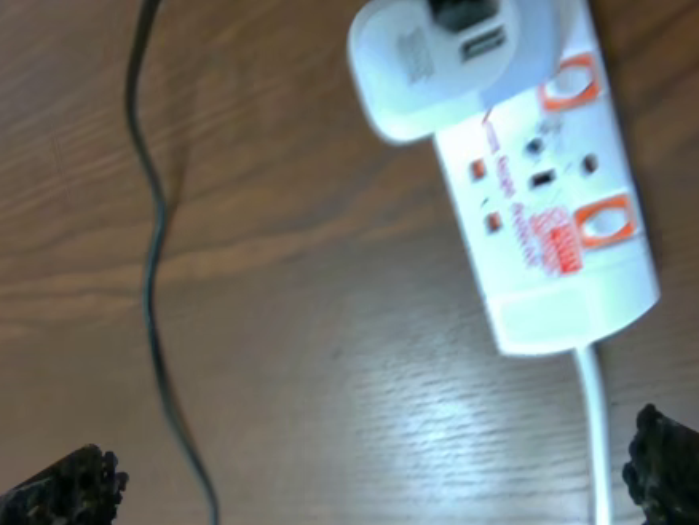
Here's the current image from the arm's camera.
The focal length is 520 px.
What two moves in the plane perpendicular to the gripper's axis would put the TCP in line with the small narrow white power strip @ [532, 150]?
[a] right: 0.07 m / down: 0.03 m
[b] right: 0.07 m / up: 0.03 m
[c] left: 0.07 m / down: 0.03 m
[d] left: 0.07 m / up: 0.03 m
[b] right: 0.07 m / up: 0.03 m
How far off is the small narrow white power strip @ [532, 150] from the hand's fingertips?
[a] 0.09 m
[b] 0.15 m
[b] 0.15 m
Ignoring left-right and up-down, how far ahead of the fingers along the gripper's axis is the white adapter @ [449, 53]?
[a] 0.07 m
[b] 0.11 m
[b] 0.11 m
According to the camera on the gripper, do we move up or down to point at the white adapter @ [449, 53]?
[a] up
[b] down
[a] up
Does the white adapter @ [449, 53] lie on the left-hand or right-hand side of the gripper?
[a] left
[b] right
[b] right
